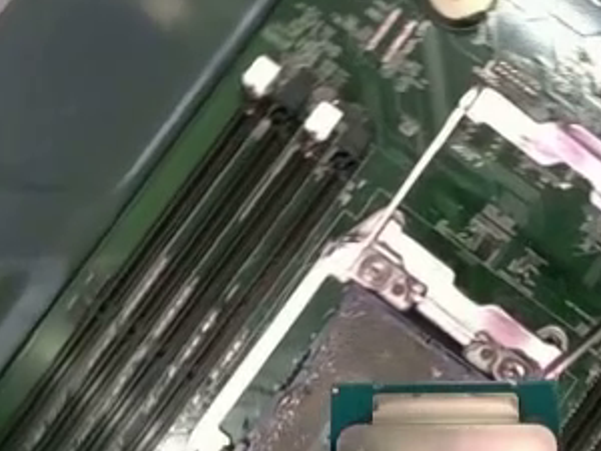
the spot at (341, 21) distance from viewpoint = 22.5 centimeters.
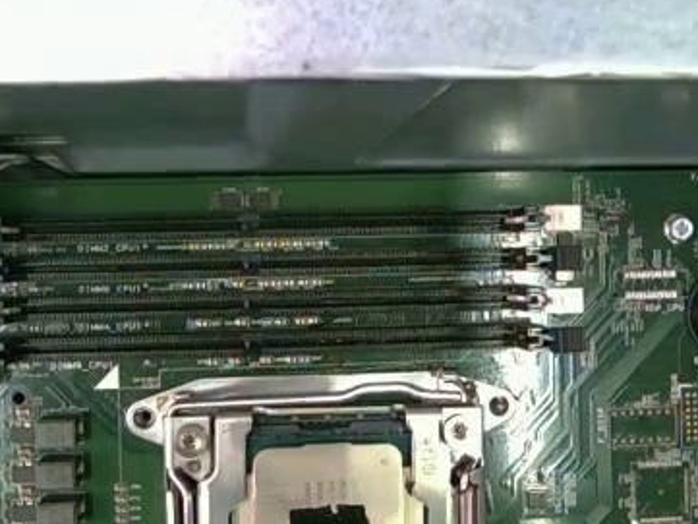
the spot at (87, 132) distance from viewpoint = 15.5 centimeters.
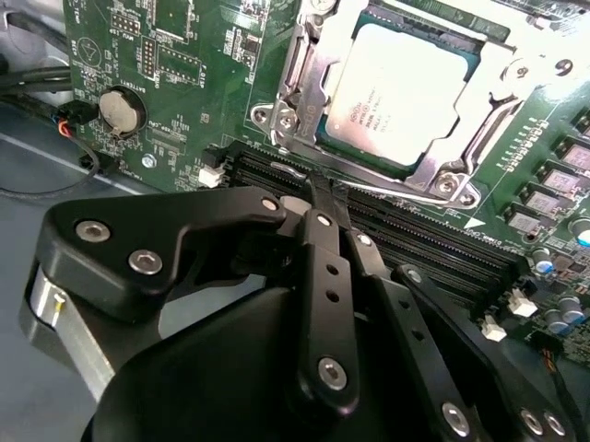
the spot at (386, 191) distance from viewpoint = 15.8 centimeters.
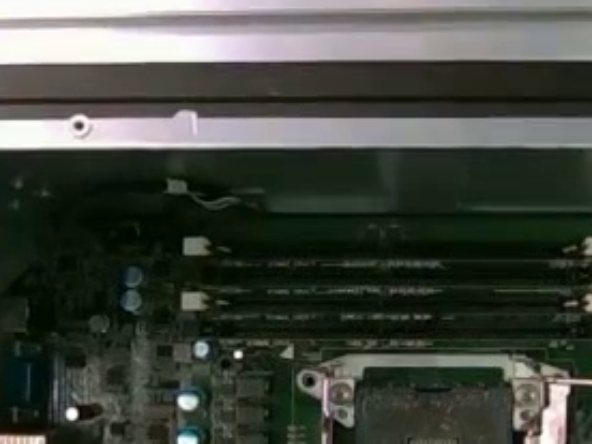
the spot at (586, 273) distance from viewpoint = 30.2 centimeters.
